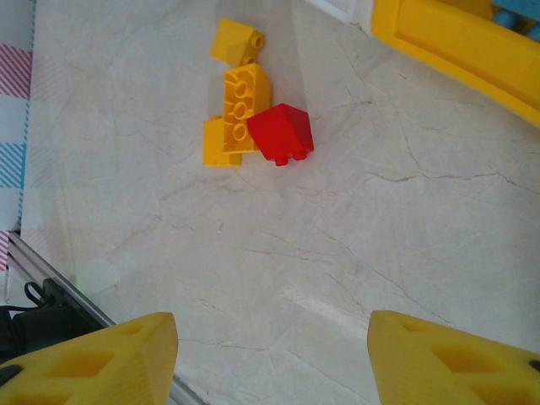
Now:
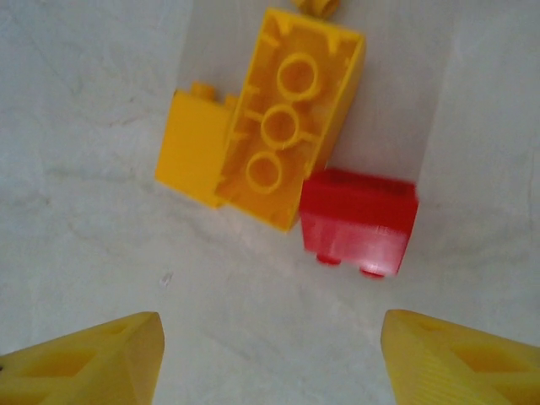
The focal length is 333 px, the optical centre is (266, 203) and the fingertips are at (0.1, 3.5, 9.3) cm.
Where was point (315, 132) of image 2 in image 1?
[251, 105]
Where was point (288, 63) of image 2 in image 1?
[237, 87]
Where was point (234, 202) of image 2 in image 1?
[231, 150]
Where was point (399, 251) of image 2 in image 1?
[296, 133]
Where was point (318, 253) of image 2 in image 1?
[274, 159]
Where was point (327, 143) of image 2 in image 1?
[259, 107]
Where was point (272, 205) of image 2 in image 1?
[245, 143]
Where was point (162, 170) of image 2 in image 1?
[205, 159]
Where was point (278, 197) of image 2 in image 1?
[247, 138]
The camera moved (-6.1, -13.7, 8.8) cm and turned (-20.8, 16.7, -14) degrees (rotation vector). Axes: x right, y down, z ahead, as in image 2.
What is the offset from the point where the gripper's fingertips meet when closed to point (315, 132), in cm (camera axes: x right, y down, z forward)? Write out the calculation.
Same point in image 1: (251, 105)
Lens distortion: small
Without the rotation = (251, 105) rotated by (20.8, -16.7, 14) degrees = (184, -74)
Parallax in y = -74 - 132 = -206 px
Pixels from centre = -74 - 203 = -277 px
Depth = (focal length * move down - pixels from centre * move ahead) / parallax = (333 * (-13.7) - (-277) * 8.8) / (-206) = (-4562.1 - (-2437.6)) / (-206) = -2124.5 / (-206) = 10.3 cm
Right of the camera = (x - centre x) * depth / focal length = (315 - 266) * 10.3 / 333 = 1.5 cm
Down from the camera = (y - centre y) * depth / focal length = (132 - 203) * 10.3 / 333 = -2.2 cm
From the fingertips = (right, down, depth) - fingertips = (1.5, -2.2, 10.3) - (0.1, 3.5, 9.3) = (1.4, -5.7, 1.0) cm
Between the fingers? no
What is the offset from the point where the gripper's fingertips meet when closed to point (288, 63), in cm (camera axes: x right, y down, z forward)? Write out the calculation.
Same point in image 1: (237, 87)
Lens distortion: small
Without the rotation = (237, 87) rotated by (20.8, -16.7, 14) degrees = (171, -110)
Parallax in y = -110 - 63 = -173 px
Pixels from centre = -110 - 203 = -313 px
Depth = (focal length * move down - pixels from centre * move ahead) / parallax = (333 * (-13.7) - (-313) * 8.8) / (-173) = (-4562.1 - (-2754.4)) / (-173) = -1807.7 / (-173) = 10.4 cm
Right of the camera = (x - centre x) * depth / focal length = (288 - 266) * 10.4 / 333 = 0.7 cm
Down from the camera = (y - centre y) * depth / focal length = (63 - 203) * 10.4 / 333 = -4.4 cm
From the fingertips = (right, down, depth) - fingertips = (0.7, -4.4, 10.4) - (0.1, 3.5, 9.3) = (0.6, -7.9, 1.1) cm
Between the fingers? no
